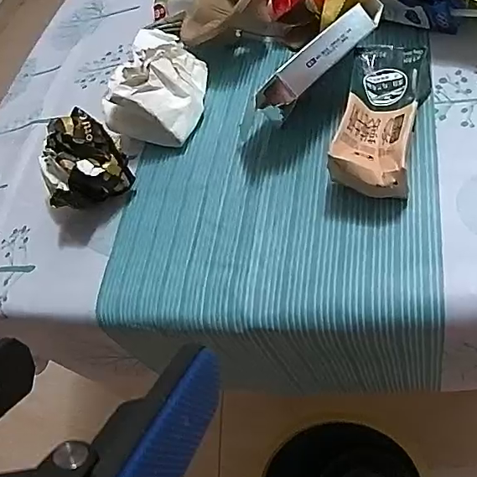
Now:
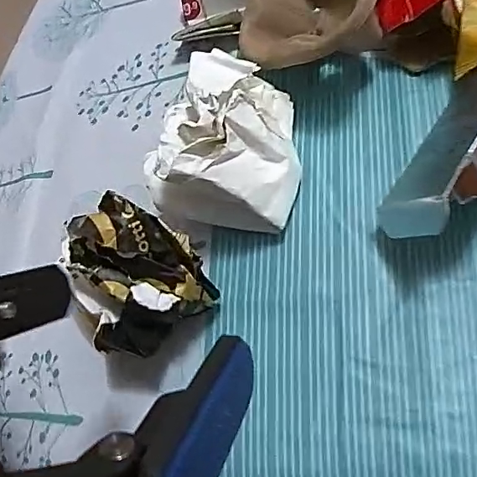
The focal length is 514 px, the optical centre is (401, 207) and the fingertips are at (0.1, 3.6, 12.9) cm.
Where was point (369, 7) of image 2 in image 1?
out of view
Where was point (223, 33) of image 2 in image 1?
[175, 28]
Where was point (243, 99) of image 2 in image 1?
[164, 55]
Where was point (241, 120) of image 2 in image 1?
[161, 68]
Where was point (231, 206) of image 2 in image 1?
[151, 124]
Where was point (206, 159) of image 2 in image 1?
[134, 88]
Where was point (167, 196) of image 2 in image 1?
[114, 119]
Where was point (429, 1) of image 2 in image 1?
out of view
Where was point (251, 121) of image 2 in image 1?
[168, 69]
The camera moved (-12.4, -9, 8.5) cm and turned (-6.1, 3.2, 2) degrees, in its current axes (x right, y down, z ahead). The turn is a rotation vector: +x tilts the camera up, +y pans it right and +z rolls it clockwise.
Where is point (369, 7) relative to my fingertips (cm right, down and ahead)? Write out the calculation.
In image 1: out of view, so can't triangulate
Depth ≈ 24.2 cm
Right of the camera ≈ -1.6 cm
Down from the camera ≈ -9.9 cm
From the fingertips = (right, down, depth) − fingertips = (-1.6, -9.9, 24.2) − (0.1, 3.6, 12.9) = (-1.7, -13.5, 11.3) cm
If I closed now, would that point be between the fingertips? no
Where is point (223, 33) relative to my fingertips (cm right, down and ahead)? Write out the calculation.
In image 1: (175, 28)
Lens distortion: too large to triangulate
Depth ≈ 31.5 cm
Right of the camera ≈ -11.9 cm
Down from the camera ≈ -11.6 cm
From the fingertips = (right, down, depth) − fingertips = (-11.9, -11.6, 31.5) − (0.1, 3.6, 12.9) = (-12.0, -15.2, 18.6) cm
If I closed now, would that point be between the fingertips? no
